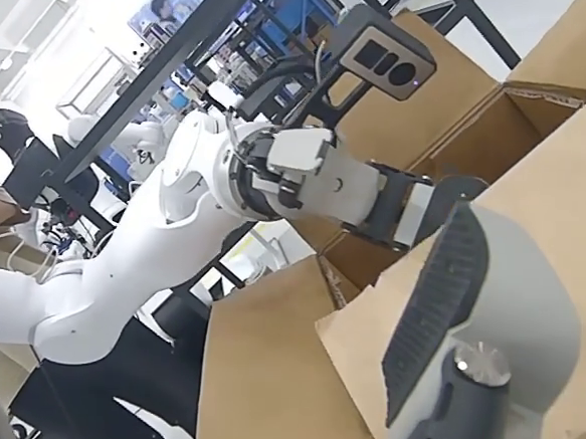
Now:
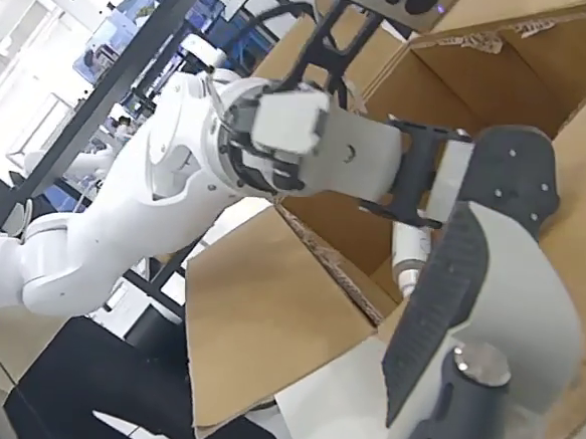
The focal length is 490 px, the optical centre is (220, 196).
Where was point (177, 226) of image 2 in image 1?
moved
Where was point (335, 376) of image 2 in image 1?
out of view
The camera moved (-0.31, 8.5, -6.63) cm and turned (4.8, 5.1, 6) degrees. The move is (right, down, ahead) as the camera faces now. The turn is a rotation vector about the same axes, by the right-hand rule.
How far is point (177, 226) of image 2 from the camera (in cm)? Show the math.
In image 1: it moved, so can't triangulate
Depth ≈ 41.4 cm
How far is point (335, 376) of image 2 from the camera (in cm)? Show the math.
In image 1: out of view, so can't triangulate
Depth ≈ 52.7 cm
